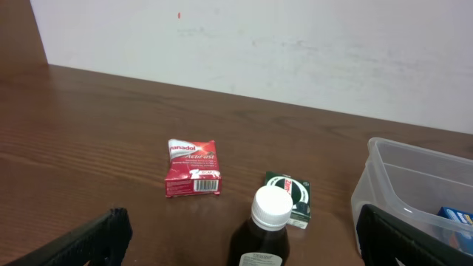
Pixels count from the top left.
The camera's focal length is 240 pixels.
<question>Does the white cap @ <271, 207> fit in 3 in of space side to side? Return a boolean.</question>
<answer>True</answer>
